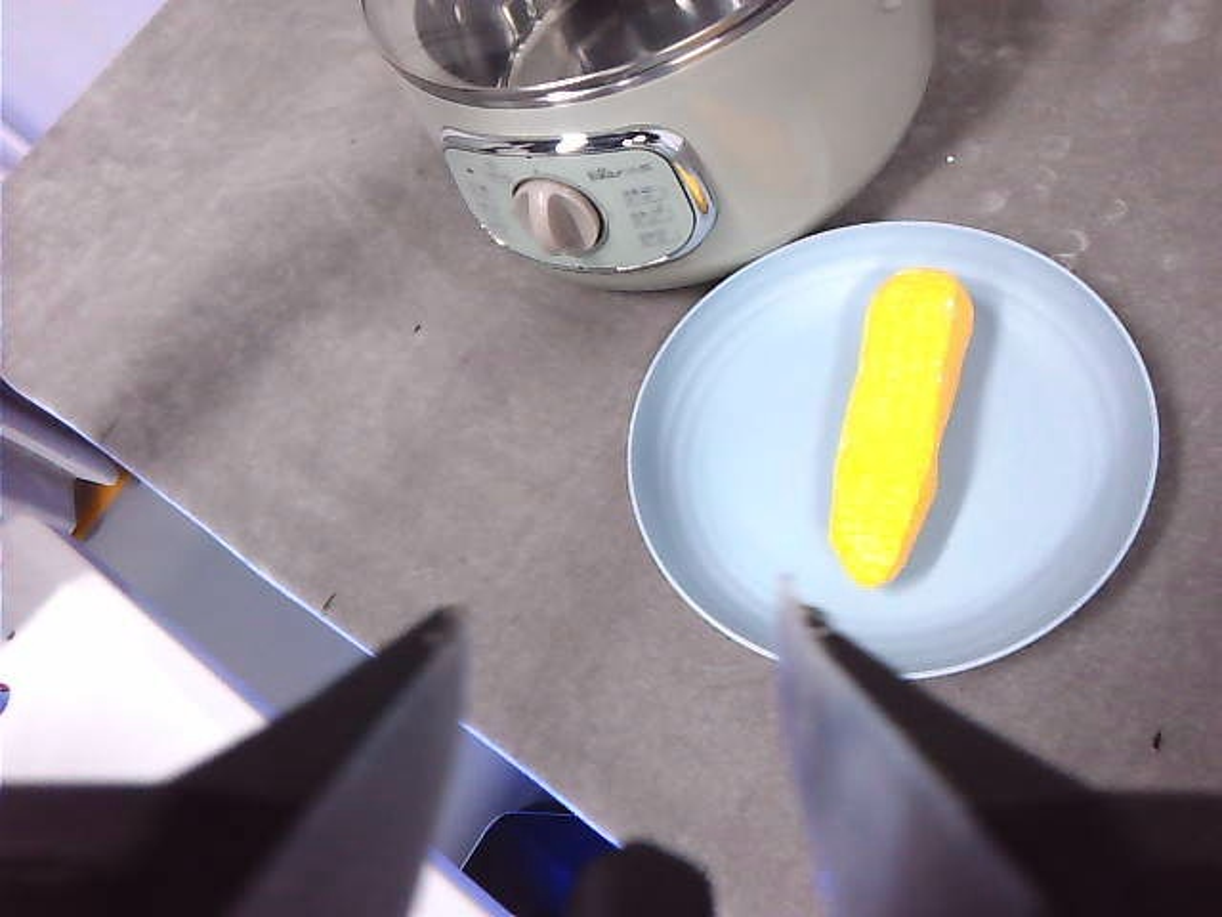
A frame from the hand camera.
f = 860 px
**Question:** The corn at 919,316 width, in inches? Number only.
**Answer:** 1.4

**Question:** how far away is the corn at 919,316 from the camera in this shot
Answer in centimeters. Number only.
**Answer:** 33.5

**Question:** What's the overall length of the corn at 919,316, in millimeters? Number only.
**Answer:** 128

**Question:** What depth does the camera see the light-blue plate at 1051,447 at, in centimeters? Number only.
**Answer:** 33.3

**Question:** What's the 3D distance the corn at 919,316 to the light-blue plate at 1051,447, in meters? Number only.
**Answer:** 0.071

